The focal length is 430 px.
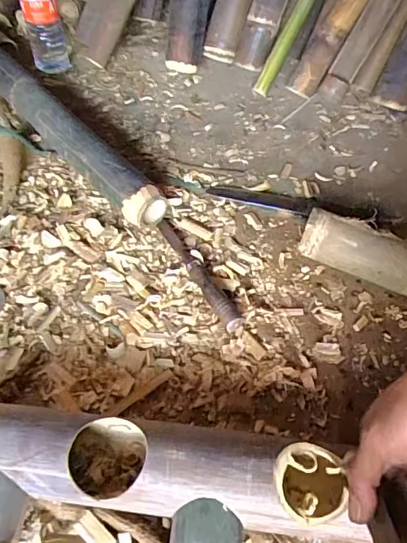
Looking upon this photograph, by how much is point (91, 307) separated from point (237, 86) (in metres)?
0.523

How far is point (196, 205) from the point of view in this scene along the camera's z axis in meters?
0.662

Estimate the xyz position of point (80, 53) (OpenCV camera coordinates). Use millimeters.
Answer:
(-254, -453, 867)

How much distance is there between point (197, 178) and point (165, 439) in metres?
0.412

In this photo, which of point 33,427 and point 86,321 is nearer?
point 33,427

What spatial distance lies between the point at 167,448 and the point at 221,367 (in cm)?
13.6

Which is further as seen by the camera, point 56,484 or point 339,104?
point 339,104

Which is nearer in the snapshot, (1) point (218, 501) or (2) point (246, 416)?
(1) point (218, 501)

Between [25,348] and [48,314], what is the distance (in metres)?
0.051

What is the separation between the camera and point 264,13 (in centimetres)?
75.7

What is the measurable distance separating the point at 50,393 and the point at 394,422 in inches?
14.40

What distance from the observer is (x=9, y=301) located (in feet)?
1.863

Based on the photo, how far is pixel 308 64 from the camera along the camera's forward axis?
2.399 ft

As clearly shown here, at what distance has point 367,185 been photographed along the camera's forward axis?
683 millimetres

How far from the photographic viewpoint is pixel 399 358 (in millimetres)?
533

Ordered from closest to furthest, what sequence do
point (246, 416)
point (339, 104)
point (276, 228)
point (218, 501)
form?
point (218, 501), point (246, 416), point (276, 228), point (339, 104)

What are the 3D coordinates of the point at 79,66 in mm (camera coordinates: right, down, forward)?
(-251, -416, 847)

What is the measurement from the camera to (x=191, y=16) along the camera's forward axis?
2.476 ft

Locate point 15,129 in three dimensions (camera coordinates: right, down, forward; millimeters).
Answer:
(-343, -260, 769)

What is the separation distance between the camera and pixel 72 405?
49.8 centimetres

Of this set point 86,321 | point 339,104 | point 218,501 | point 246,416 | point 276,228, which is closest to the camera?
point 218,501

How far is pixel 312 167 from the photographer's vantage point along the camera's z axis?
70.8cm

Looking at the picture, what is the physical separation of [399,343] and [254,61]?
0.574m
